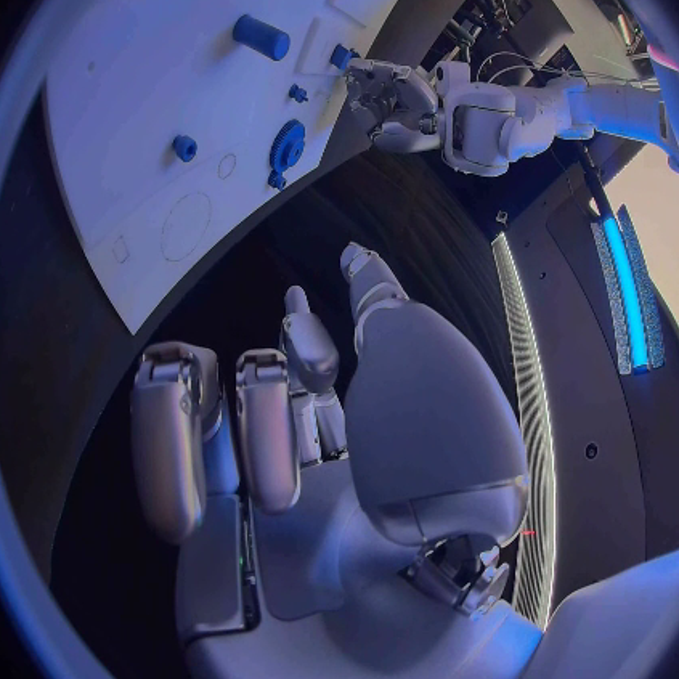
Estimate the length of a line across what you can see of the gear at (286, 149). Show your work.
Physical size ~ 7.5 cm
Endpoints: (270, 183), (300, 123)
Apparent size = sqrt((300 - 270)**2 + (183 - 123)**2) = 67 px
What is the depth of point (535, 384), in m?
1.428
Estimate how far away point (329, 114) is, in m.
0.273
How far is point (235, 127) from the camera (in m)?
0.143
